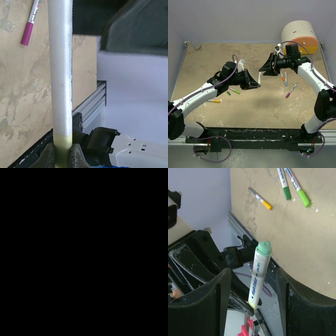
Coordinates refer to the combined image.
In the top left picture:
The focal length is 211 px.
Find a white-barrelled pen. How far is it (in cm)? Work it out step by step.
Location: (60, 67)
Opposite edges: (51, 83), (72, 83)
Apparent span = 72 − 51 = 21 px
Real span ≈ 1.2 cm
Distance from the camera = focal length × real span / apparent span = 211 × 1.2 / 21 = 12.1 cm
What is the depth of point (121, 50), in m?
0.10
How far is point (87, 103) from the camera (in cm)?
66.0
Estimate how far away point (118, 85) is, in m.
0.74
